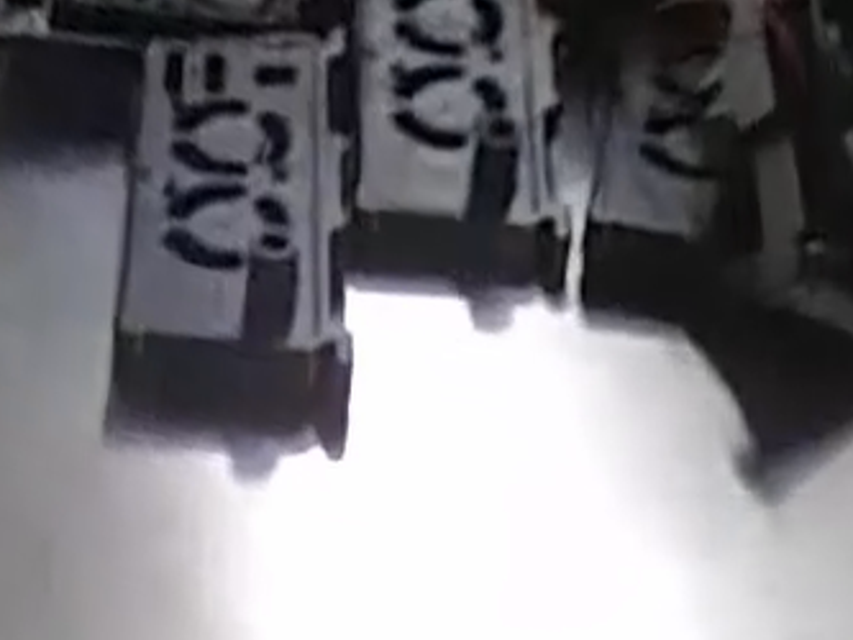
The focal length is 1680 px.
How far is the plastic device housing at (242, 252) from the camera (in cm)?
52.3
